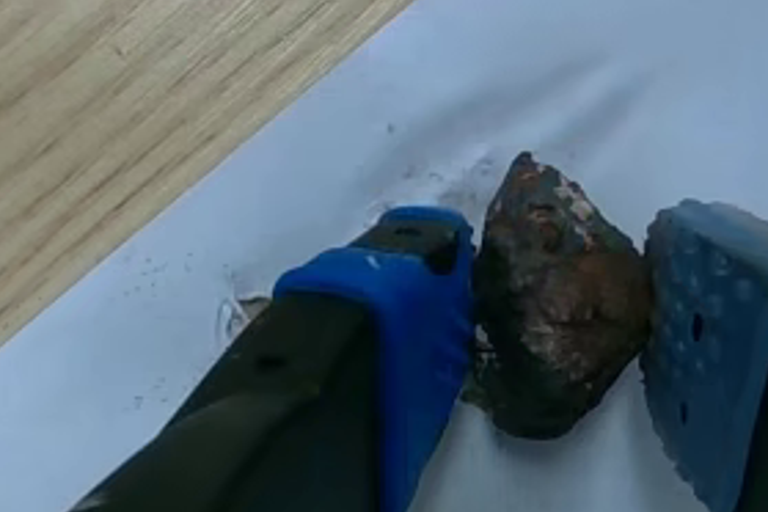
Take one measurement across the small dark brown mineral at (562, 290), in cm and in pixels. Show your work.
Real span ≈ 2.8 cm
Edges: (538, 440), (580, 187)
Apparent span = √((580 - 538)² + (440 - 187)²) = 256 px
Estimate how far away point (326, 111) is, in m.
0.12
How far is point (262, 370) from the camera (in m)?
0.10
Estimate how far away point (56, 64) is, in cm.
11.6
